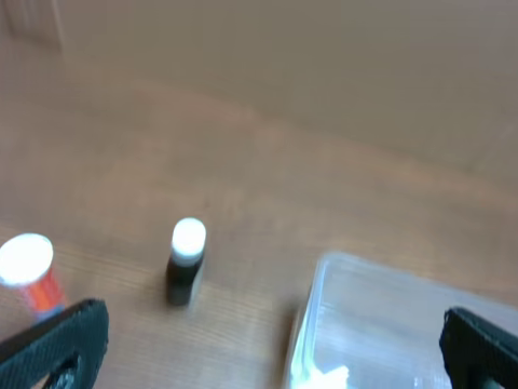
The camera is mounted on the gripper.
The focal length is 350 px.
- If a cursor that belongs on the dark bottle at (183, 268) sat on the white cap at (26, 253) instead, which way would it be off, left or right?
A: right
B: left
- B
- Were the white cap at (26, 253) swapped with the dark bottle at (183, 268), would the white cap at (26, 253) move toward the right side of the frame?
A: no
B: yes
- B
